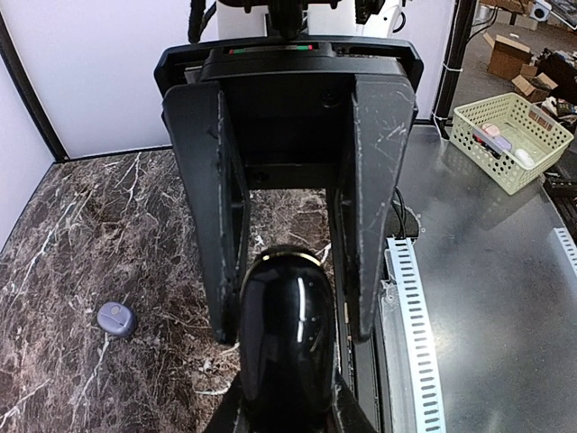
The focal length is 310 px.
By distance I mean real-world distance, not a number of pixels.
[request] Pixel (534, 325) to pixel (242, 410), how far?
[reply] 490 millimeters
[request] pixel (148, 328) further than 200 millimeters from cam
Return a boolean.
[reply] true
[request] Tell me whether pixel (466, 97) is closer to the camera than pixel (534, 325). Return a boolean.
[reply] false
